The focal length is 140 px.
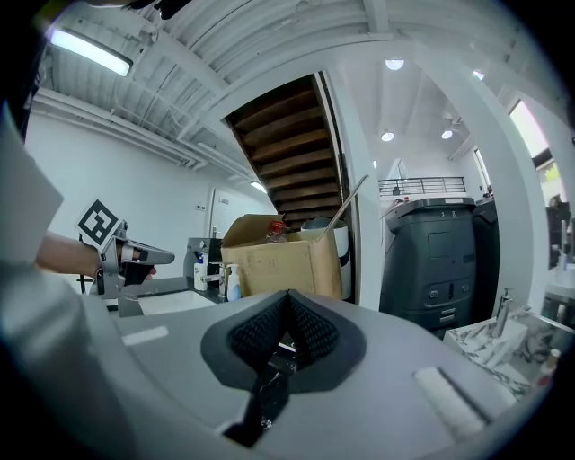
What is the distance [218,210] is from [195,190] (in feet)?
2.206

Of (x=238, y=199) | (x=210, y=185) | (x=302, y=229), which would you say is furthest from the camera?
(x=238, y=199)

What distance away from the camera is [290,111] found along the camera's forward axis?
4.468ft

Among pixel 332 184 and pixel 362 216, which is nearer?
pixel 362 216

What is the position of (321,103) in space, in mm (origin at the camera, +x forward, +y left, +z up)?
(1151, -353, 1318)

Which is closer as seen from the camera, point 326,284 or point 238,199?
point 326,284

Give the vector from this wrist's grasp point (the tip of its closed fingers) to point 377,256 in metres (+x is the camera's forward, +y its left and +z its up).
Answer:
(0.449, -0.420, -0.088)

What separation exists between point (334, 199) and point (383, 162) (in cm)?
430.9

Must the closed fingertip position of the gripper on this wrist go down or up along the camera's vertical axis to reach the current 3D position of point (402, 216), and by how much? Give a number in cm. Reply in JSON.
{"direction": "up", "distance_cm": 10.3}

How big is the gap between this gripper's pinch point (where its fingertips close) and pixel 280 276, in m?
0.405

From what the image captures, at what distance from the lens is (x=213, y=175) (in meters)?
2.714

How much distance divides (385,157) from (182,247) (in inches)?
271.01

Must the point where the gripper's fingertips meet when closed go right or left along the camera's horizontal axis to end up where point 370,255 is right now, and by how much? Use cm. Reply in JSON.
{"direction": "right", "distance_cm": 38.8}

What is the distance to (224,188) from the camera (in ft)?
9.776

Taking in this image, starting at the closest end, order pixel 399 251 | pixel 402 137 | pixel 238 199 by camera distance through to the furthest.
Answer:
pixel 399 251
pixel 238 199
pixel 402 137

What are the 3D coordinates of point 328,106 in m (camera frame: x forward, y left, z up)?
(1.322, -0.493, 1.476)

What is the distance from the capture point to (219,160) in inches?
85.94

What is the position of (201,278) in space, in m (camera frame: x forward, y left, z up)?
(0.505, 0.372, -0.227)

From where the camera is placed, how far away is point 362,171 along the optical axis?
623mm

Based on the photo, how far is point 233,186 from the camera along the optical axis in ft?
10.543

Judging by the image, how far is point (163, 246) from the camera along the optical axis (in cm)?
179.0

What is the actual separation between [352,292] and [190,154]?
3.042 meters

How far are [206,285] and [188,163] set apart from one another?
2.491 metres

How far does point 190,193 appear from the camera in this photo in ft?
7.489

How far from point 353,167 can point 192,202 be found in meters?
2.784

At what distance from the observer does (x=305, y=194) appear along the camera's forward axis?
2193 millimetres
